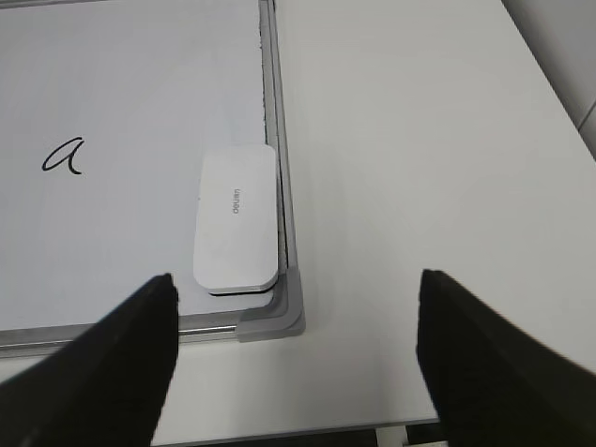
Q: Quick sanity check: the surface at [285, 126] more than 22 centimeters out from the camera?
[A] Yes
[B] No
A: [A]
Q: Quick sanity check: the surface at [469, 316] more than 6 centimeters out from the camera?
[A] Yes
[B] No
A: [A]
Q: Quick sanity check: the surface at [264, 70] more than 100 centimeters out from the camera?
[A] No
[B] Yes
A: [A]
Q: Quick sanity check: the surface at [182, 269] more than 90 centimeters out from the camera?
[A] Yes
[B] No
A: [B]
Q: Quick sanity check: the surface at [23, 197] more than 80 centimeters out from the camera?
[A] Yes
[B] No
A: [B]
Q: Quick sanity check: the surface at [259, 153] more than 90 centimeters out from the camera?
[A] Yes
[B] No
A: [B]
